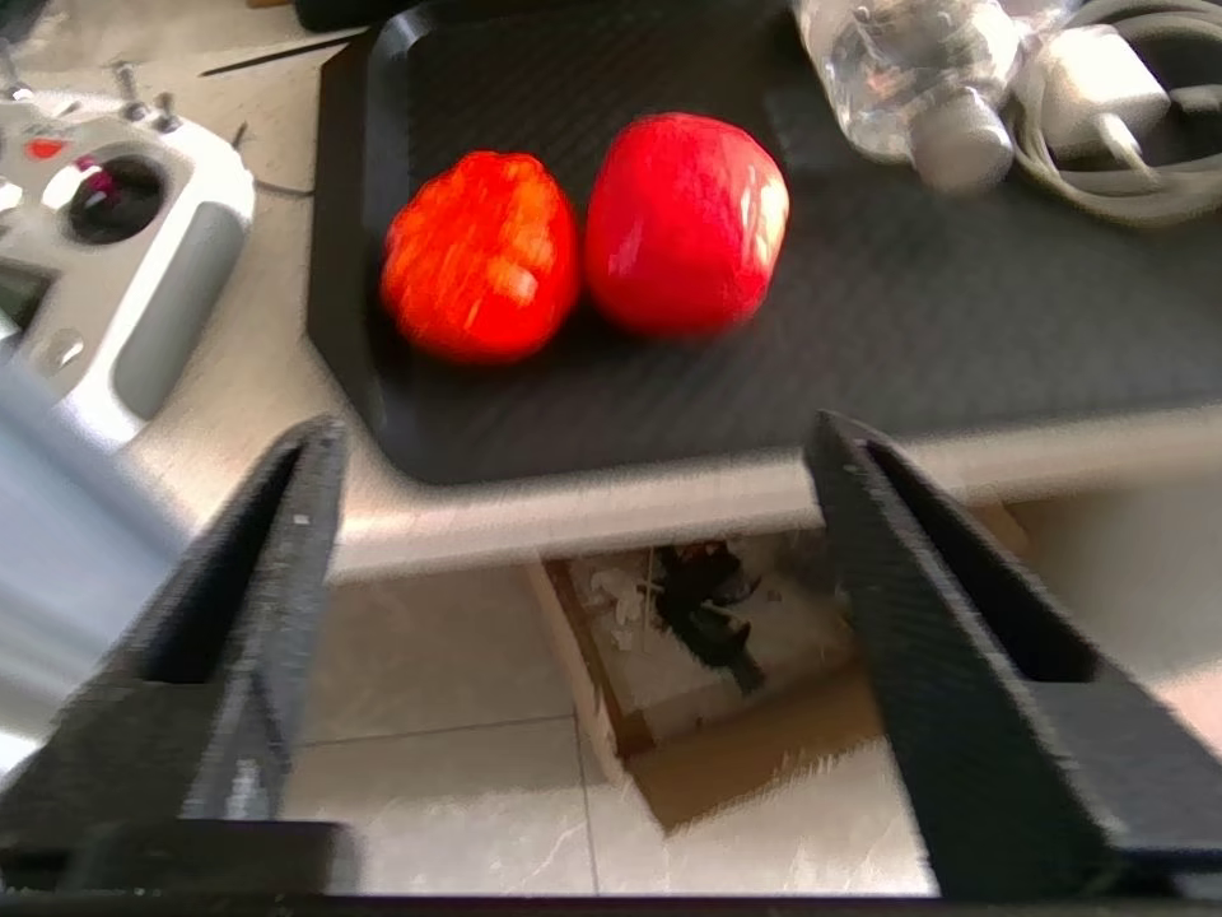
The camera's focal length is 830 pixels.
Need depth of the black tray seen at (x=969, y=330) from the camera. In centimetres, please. About 34.8 centimetres.
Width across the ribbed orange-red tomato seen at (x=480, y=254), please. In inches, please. About 3.2 inches.
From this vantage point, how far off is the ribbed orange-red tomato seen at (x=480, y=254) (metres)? About 0.328 metres.
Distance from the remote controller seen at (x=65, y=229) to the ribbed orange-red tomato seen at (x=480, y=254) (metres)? About 0.197 metres.
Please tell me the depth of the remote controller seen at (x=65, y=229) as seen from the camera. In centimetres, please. About 37.9 centimetres.
